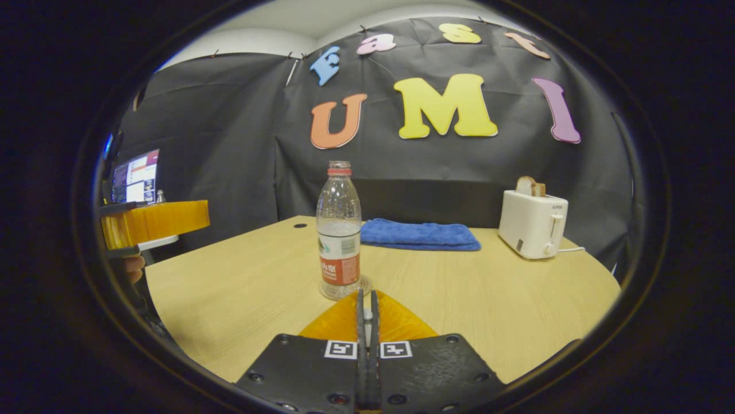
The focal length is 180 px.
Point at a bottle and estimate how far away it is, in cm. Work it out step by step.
Location: (339, 230)
Endpoints: (317, 232), (360, 228)
Span in pixels = sqrt((360 - 317)**2 + (232 - 228)**2) = 43 px
Real span ~ 5.9 cm
Depth = focal length * real span / span in pixels = 180 * 5.9 / 43 = 24.7 cm
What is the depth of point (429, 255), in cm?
42.6
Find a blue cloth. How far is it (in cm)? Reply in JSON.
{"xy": [421, 234], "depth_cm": 50.9}
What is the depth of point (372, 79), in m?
0.671
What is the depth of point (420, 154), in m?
0.614
